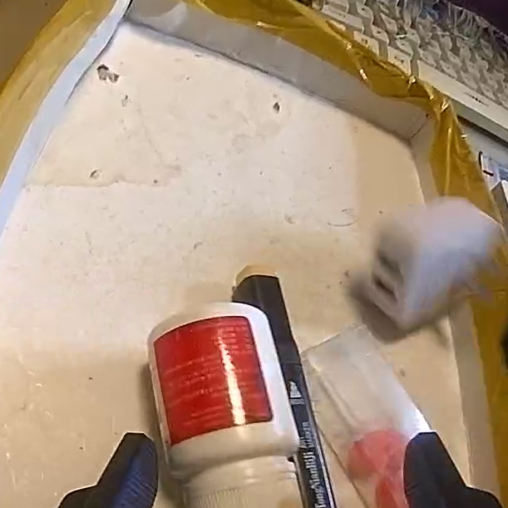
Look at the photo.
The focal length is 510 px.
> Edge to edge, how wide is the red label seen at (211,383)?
2.5 cm
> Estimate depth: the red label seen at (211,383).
11.8 cm
